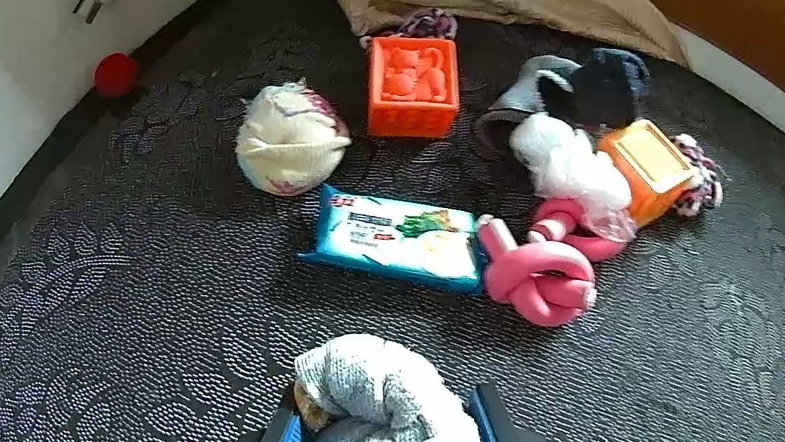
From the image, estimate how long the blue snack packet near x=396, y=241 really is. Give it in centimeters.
9.1 centimeters
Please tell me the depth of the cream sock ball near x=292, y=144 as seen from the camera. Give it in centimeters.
24.4 centimeters
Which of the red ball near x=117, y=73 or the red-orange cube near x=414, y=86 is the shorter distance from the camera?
the red-orange cube
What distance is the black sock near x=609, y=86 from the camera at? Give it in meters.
0.230 meters
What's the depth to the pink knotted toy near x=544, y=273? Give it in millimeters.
227 millimeters
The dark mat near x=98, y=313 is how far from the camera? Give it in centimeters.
22.2 centimeters
